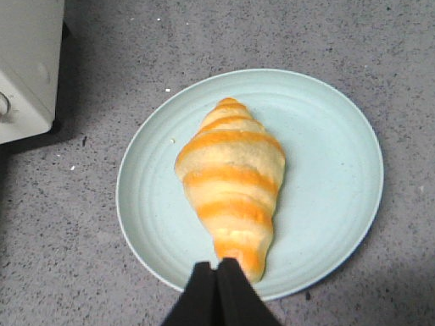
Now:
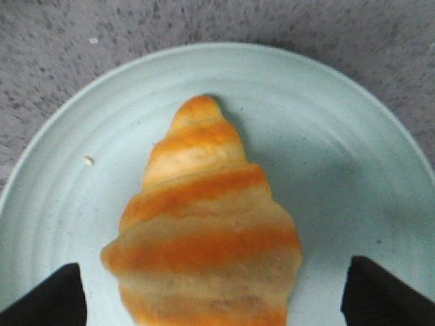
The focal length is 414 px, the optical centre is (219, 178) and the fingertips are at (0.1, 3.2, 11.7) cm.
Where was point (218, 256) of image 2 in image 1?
[228, 139]
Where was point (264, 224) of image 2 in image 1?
[255, 132]
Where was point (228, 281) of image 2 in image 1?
[234, 151]
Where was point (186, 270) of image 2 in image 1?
[212, 145]
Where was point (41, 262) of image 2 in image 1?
[145, 188]
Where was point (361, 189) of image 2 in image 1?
[329, 138]
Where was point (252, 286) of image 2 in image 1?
[247, 156]
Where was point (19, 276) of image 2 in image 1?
[133, 193]
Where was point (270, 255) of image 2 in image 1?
[258, 143]
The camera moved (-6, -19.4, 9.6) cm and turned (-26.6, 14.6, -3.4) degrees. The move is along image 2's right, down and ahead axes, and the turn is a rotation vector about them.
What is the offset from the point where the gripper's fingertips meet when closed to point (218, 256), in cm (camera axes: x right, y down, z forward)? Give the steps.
Same point in image 1: (228, 139)
Lens distortion: small
Corrected for the turn = (228, 139) rotated by (26.6, -14.6, 3.4) degrees = (120, -89)
Shift in y = -89 − 256 = -345 px
Pixels from centre = -89 − 178 = -267 px
Depth = (focal length × move down − pixels from centre × move ahead) / shift = (414 × (-19.4) − (-267) × 9.6) / (-345) = (-8031.6 − (-2563.2)) / (-345) = -5468.4 / (-345) = 15.9 cm
Right of the camera = (x − centre x) × depth / focal length = (218 − 219) × 15.9 / 414 = 0.0 cm
Down from the camera = (y − centre y) × depth / focal length = (256 − 178) × 15.9 / 414 = 3.0 cm
Offset = (right, down, depth) − fingertips = (0.0, 3.0, 15.9) − (0.1, 3.2, 11.7) = (-0.1, -0.2, 4.2) cm
Between the fingers? no
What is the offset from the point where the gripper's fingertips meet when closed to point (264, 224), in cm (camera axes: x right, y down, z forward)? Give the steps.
Same point in image 1: (255, 132)
Lens distortion: small
Corrected for the turn = (255, 132) rotated by (26.6, -14.6, 3.4) degrees = (153, -94)
Shift in y = -94 − 224 = -318 px
Pixels from centre = -94 − 178 = -272 px
Depth = (focal length × move down − pixels from centre × move ahead) / shift = (414 × (-19.4) − (-272) × 9.6) / (-318) = (-8031.6 − (-2611.2)) / (-318) = -5420.4 / (-318) = 17.0 cm
Right of the camera = (x − centre x) × depth / focal length = (264 − 219) × 17.0 / 414 = 1.8 cm
Down from the camera = (y − centre y) × depth / focal length = (224 − 178) × 17.0 / 414 = 1.9 cm
Offset = (right, down, depth) − fingertips = (1.8, 1.9, 17.0) − (0.1, 3.2, 11.7) = (1.7, -1.3, 5.3) cm
Between the fingers? no
